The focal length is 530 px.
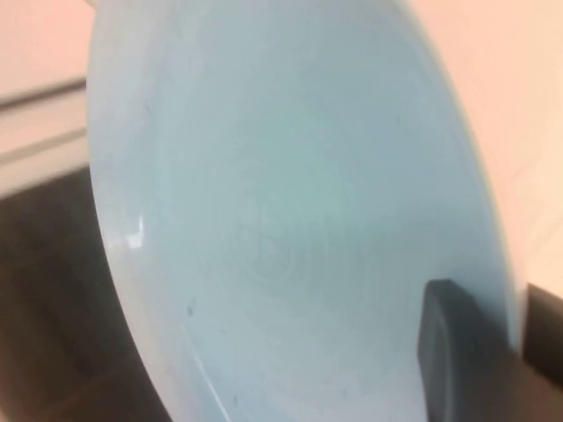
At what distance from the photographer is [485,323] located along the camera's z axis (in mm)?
92

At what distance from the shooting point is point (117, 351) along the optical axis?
0.449 meters

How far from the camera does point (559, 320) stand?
0.095 meters

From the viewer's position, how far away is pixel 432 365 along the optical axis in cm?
10.5

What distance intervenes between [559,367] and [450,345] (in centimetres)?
2.5

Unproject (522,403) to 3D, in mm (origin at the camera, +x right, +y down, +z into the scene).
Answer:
(31, 24, 68)

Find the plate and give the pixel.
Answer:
(281, 212)

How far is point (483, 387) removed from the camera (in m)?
0.072

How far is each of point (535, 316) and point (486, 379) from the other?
3.2 cm

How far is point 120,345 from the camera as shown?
0.452 meters

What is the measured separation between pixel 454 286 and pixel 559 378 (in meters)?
0.024

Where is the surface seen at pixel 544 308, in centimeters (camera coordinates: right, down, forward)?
(5.0, 1.7, 9.9)

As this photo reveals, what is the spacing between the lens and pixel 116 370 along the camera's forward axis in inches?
17.29

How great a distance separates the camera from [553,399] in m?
0.069
